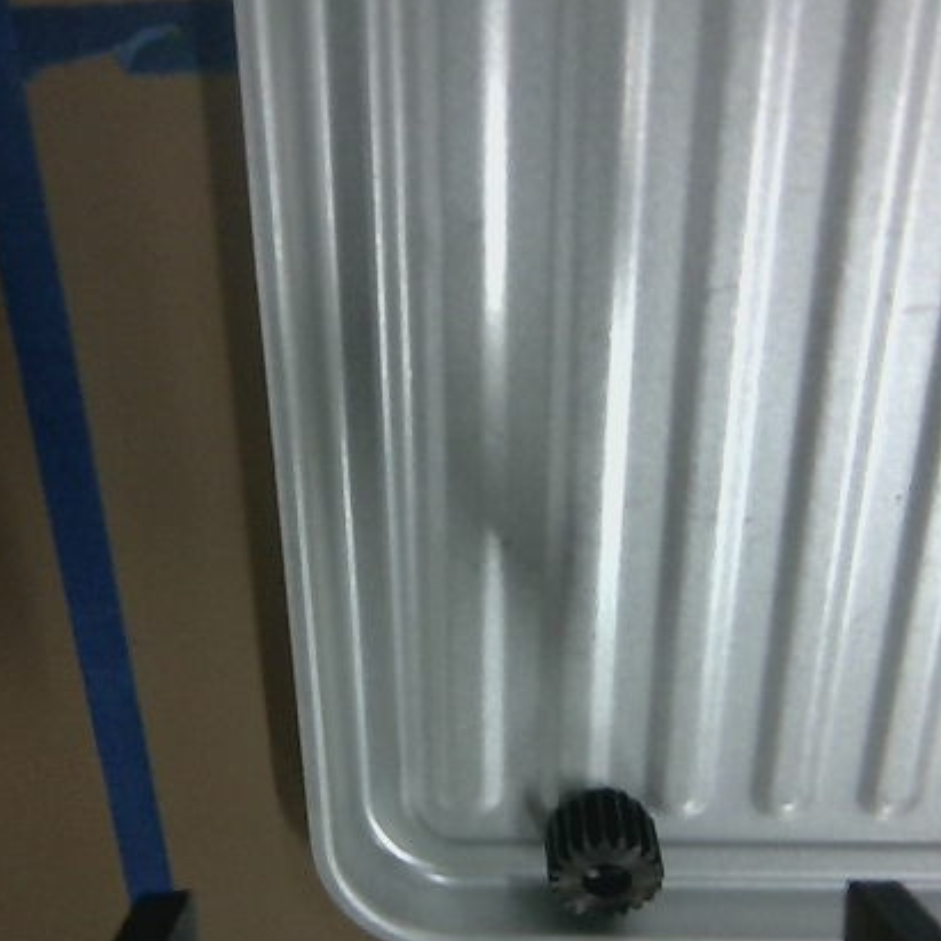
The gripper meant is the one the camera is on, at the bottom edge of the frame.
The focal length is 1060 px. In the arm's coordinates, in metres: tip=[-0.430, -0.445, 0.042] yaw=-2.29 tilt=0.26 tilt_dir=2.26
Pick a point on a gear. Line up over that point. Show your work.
Gear: at (605, 868)
Spot straight below the gripper: (506, 739)
Error right in the image ≈ 0.018 m
Error up in the image ≈ -0.024 m
Image right, in the arm's axes = (cos(yaw), sin(yaw)) = (cos(-2.29), sin(-2.29)) = (-0.659, -0.752)
Image up, in the arm's axes = (-sin(yaw), cos(yaw)) = (0.752, -0.659)
Move = error right × image right + error up × image up = 0.018 × (-0.659, -0.752) + (-0.024) × (0.752, -0.659) = (-0.030, 0.002) m
Target = tip + move = (-0.430, -0.445) + (-0.030, 0.002) = (-0.460, -0.443) m
Distance to move = √((-0.030)² + 0.002²) = 0.030 m
Already lined up (within 0.02 m)? 0.030 ≥ 0.02, so no
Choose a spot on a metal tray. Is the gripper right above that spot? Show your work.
Metal tray: at (713, 314)
Spot straight below the gripper: (506, 739)
Error right in the image ≈ 0.032 m
Error up in the image ≈ 0.081 m
Image right, in the arm's axes = (cos(yaw), sin(yaw)) = (cos(-2.29), sin(-2.29)) = (-0.659, -0.752)
Image up, in the arm's axes = (-sin(yaw), cos(yaw)) = (0.752, -0.659)
Move = error right × image right + error up × image up = 0.032 × (-0.659, -0.752) + 0.081 × (0.752, -0.659) = (0.040, -0.077) m
Target = tip + move = (-0.430, -0.445) + (0.040, -0.077) = (-0.390, -0.522) m
Distance to move = √(0.040² + (-0.077)²) = 0.087 m
Lined up (within 0.02 m)? 0.087 ≥ 0.02, so no
